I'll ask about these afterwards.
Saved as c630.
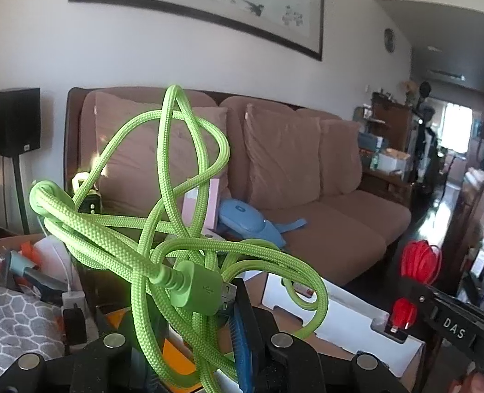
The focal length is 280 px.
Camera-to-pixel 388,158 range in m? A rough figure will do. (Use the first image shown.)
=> About 2.3 meters.
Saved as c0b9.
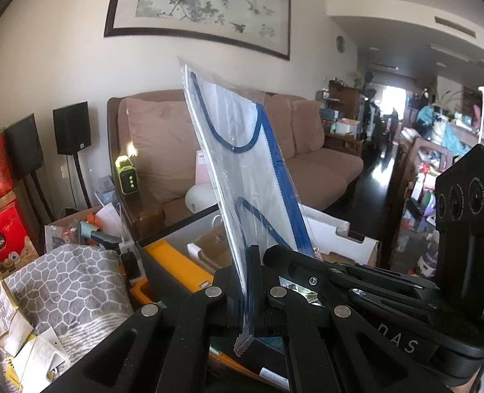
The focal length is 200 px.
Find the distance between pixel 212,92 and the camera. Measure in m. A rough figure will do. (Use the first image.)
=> About 1.3 meters.
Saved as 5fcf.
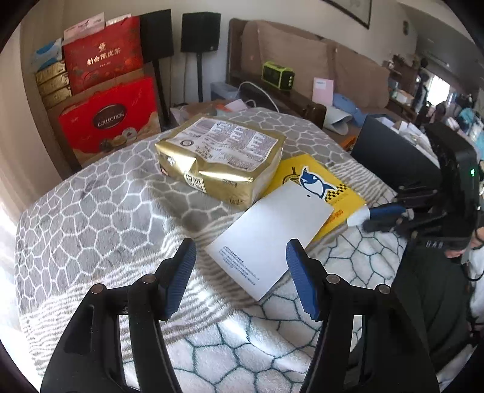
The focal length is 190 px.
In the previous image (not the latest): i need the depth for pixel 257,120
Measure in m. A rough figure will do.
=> About 0.2 meters.
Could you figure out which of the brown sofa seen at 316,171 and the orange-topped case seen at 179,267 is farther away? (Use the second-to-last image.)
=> The brown sofa.
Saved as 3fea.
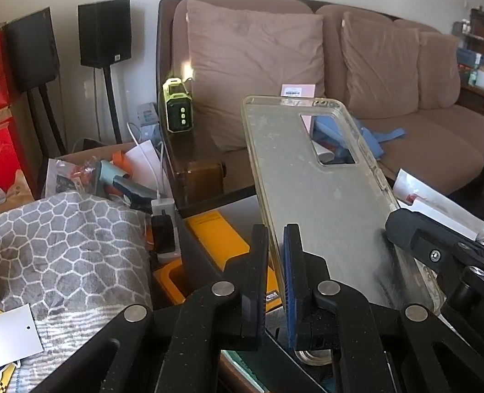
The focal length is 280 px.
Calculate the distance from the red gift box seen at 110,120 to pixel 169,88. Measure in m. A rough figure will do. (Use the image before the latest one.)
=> About 0.5 meters.
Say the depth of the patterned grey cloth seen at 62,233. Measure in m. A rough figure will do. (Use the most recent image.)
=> About 0.3 meters.
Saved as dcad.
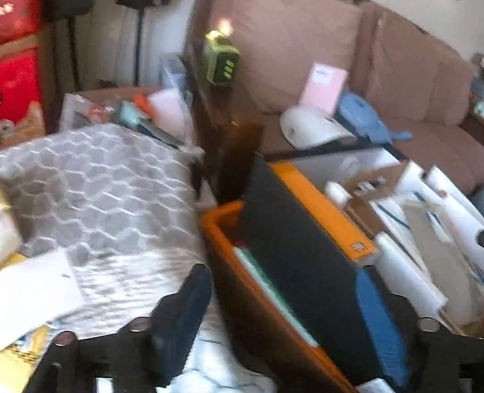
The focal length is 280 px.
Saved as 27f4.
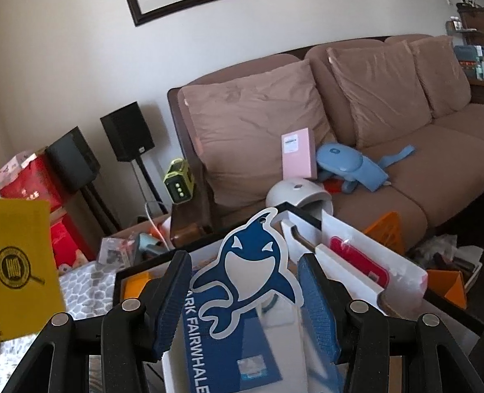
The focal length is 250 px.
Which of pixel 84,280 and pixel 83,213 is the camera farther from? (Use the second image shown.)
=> Pixel 83,213.
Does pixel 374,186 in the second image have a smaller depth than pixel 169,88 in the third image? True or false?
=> False.
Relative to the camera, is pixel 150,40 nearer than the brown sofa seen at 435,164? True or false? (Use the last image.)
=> False.
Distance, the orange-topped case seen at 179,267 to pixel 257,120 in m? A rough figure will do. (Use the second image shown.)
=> About 0.2 meters.
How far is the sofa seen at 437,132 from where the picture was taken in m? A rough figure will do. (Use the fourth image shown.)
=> About 1.0 meters.
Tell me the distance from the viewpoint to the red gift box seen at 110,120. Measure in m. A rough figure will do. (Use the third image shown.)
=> About 0.4 meters.
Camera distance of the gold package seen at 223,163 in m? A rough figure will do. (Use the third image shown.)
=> About 0.2 meters.
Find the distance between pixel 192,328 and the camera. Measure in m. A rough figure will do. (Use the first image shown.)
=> About 0.1 meters.
